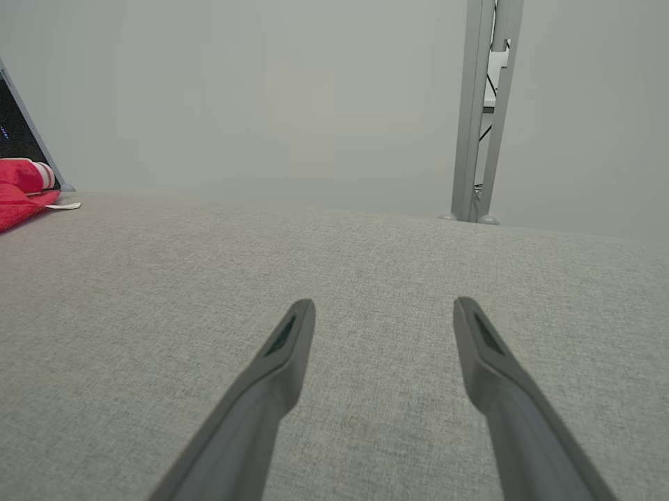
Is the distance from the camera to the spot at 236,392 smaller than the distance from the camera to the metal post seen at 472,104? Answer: yes
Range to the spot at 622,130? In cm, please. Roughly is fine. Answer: 45 centimetres
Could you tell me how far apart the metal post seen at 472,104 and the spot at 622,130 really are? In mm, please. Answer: 216 millimetres
